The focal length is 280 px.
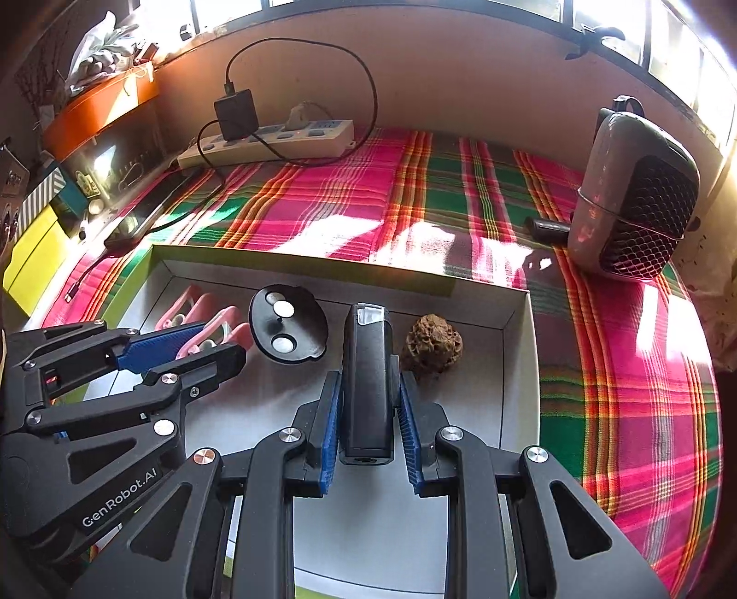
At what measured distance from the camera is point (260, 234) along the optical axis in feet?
0.68

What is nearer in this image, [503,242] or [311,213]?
[503,242]

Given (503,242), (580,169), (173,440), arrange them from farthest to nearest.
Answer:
(580,169), (503,242), (173,440)

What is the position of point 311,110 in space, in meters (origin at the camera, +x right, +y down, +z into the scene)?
(-0.077, -0.278, 0.321)

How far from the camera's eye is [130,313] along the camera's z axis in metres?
0.15

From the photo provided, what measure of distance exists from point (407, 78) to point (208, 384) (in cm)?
39.9

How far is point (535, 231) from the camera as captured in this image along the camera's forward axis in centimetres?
19.7

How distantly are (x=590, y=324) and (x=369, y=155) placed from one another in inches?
10.78

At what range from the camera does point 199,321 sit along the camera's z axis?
14.3cm

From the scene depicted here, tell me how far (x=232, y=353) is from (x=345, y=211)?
146mm

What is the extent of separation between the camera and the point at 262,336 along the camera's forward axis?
127 mm

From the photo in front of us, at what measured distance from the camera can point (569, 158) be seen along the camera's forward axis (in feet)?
0.96

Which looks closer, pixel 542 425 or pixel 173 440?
pixel 173 440

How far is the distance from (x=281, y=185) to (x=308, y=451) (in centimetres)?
25.0

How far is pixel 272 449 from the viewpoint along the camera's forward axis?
2.77 inches

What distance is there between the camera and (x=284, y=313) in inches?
5.39

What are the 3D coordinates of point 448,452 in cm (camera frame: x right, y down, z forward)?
(2.4, 4.1, 7.2)

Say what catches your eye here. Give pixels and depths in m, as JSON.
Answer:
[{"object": "glossy black oval disc", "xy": [288, 330], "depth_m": 0.134}, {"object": "smooth black boxy flashlight", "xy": [367, 383], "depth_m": 0.103}]
